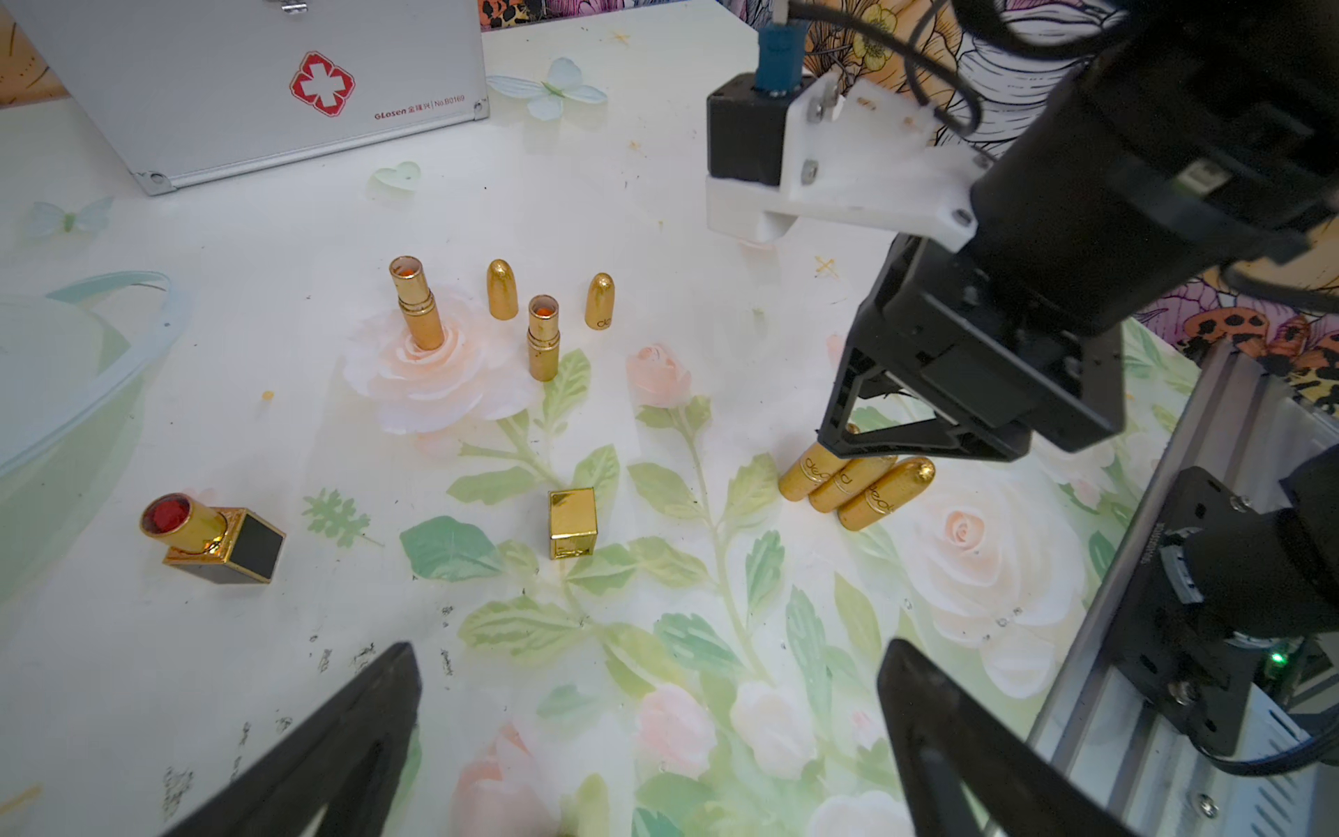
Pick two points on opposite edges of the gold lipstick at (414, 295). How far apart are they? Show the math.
Physical size ≈ 5.7 cm
Endpoints: (400, 257), (434, 350)
Size in pixels = √((434 - 400)² + (350 - 257)²) = 99 px
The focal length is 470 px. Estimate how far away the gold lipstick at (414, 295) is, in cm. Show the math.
Depth = focal length · physical size / size in pixels = 470 · 5.7 / 99 = 27.1 cm
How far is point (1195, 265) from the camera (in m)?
0.113
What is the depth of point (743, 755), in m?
0.226
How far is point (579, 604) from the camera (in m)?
0.246
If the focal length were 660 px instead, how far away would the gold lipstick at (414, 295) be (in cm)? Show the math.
Depth = focal length · physical size / size in pixels = 660 · 5.7 / 99 = 38.0 cm
